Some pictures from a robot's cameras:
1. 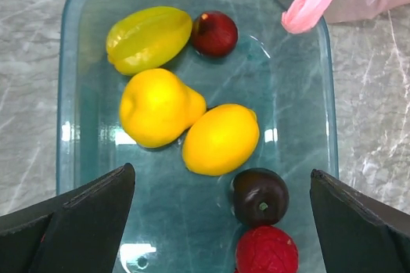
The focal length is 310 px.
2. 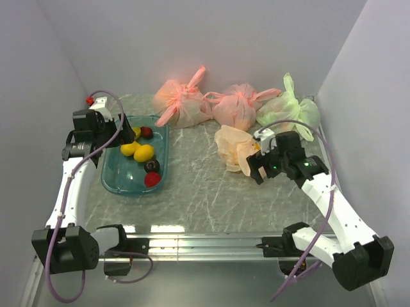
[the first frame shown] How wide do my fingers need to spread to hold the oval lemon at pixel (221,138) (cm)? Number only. 7.7
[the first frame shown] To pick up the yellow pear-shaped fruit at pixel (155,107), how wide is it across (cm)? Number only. 7.2
